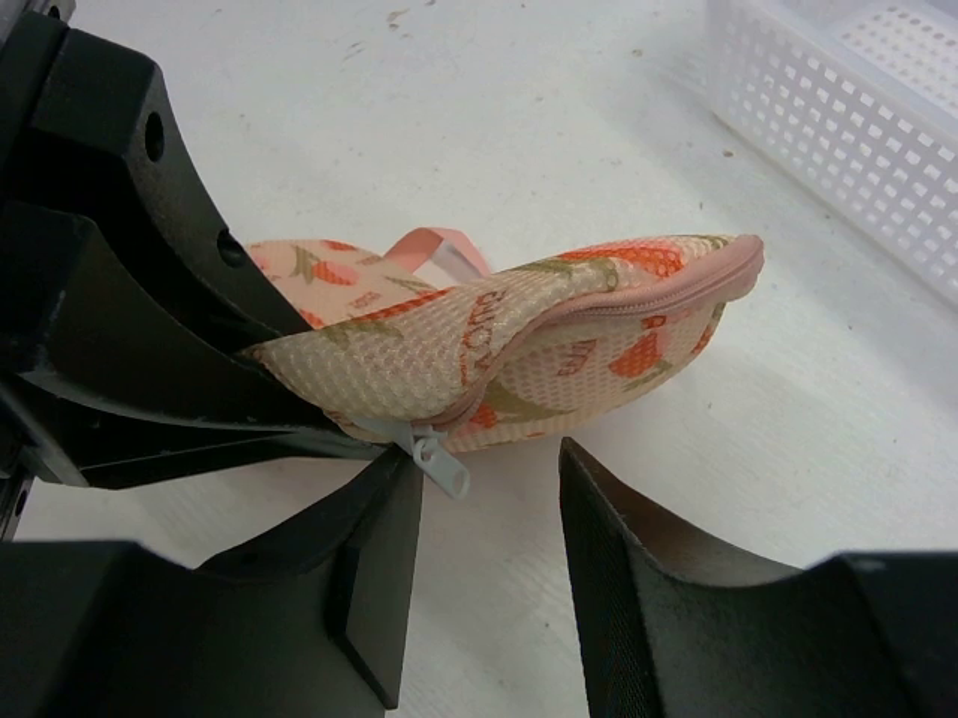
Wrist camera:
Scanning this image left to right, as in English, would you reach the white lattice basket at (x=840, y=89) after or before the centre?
after
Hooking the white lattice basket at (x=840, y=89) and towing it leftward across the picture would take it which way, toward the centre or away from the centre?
toward the centre
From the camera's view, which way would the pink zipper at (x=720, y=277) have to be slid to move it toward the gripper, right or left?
left
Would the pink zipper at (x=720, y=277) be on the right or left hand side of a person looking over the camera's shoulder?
right
